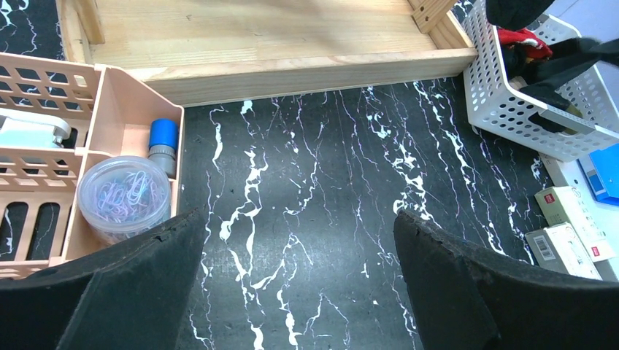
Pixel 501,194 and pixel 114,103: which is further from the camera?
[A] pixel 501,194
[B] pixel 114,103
A
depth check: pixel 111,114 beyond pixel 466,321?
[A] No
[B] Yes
B
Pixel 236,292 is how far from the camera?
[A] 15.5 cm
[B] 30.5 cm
B
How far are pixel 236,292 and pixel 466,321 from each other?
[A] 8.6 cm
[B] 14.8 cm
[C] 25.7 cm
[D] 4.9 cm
C
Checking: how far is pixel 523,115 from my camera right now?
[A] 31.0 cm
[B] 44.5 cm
B
